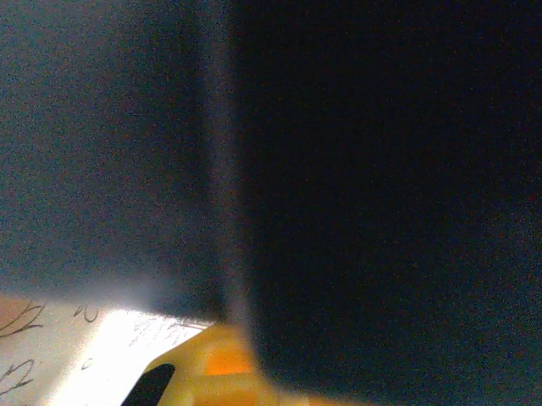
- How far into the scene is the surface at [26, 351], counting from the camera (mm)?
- Its depth is about 69mm.
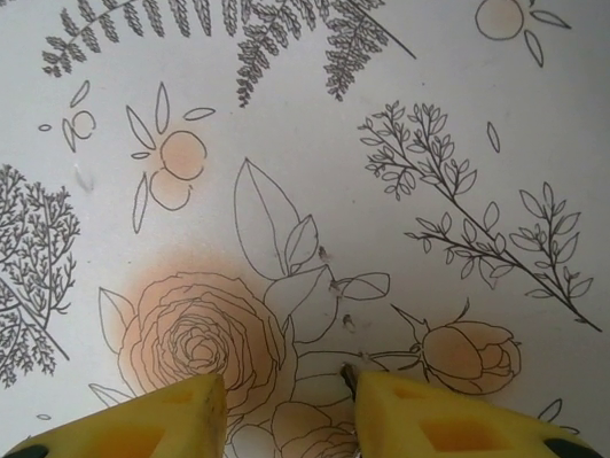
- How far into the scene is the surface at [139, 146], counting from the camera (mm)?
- Its depth is about 95mm.
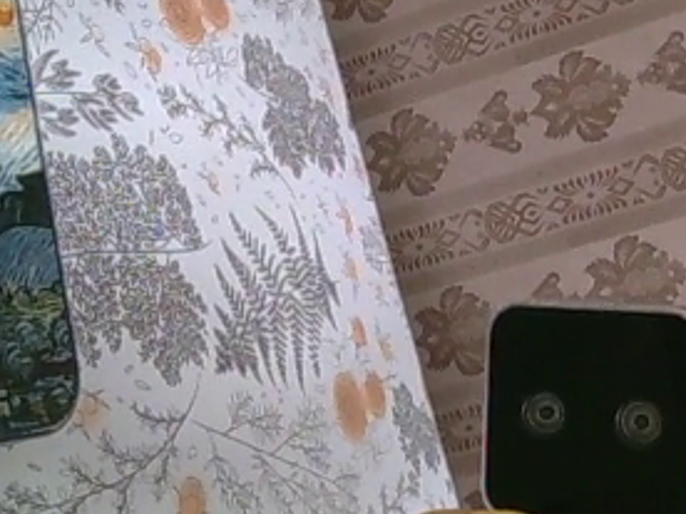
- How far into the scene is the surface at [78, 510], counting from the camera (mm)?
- Its depth is about 343mm.
